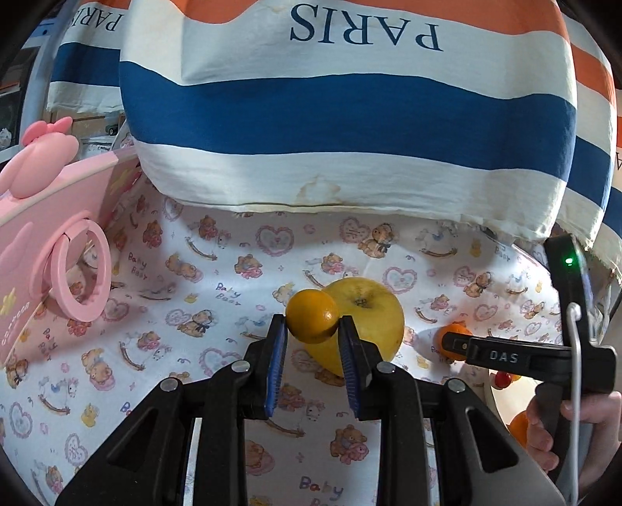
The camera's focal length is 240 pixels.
Measured from the camera, the farther of pixel <509, 266> and pixel <313, 159> is pixel <509, 266>.
Measured from the camera, the farther of pixel <296, 57> and pixel <425, 256> is pixel <425, 256>.
Measured from the camera, the farther of pixel <194, 255> and pixel <438, 235> is pixel <194, 255>.
The vector from pixel <509, 266> to pixel <296, 57> has a length of 29cm.
In camera coordinates, pixel <170, 194> has a depth of 15cm.
Taking depth into account, pixel <425, 256> and pixel <194, 255> are 24cm apart.
